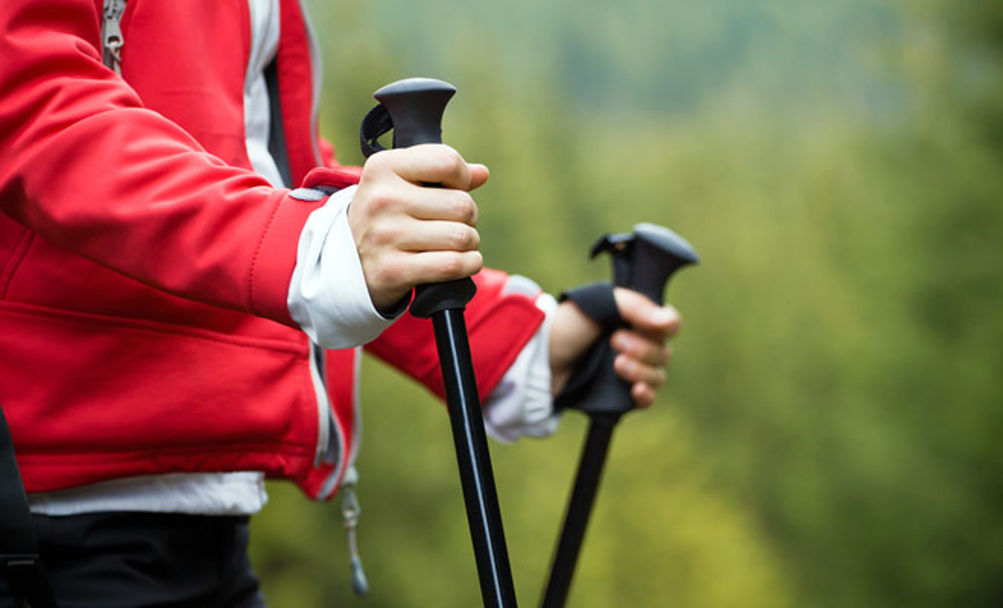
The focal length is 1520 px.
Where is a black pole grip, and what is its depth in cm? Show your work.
Position in the image: (415, 129)
Endpoints: (403, 81), (442, 309)
Apparent size = sqrt((442 - 403)^2 + (309 - 81)^2) = 231 px
Physical size: about 12.3 cm
Depth = focal length * physical size / apparent size = 1520 * 12.3 / 231 = 80.9 cm
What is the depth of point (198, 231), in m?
0.766
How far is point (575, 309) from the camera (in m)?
1.107
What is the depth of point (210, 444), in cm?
89.8
